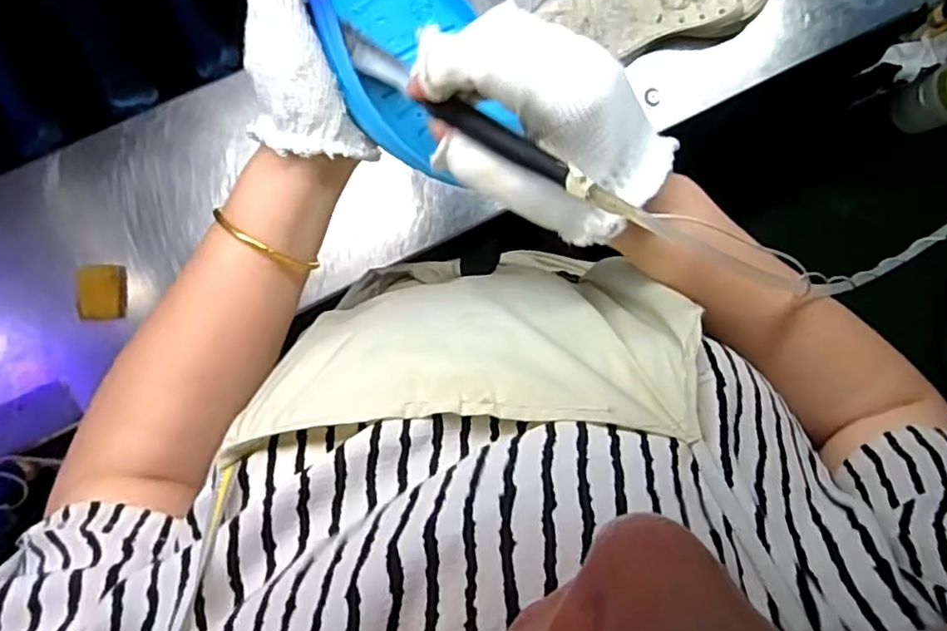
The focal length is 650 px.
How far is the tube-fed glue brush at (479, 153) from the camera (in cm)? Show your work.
Opposite edges: (344, 28), (651, 198)
Actual size across the line of sight ≈ 16.5 cm
Apparent size = √((651 − 344)² + (198 − 28)²) = 351 px
Distance from the camera = focal length × actual size ÷ apparent size = 650 × 16.5 ÷ 351 = 30.6 cm
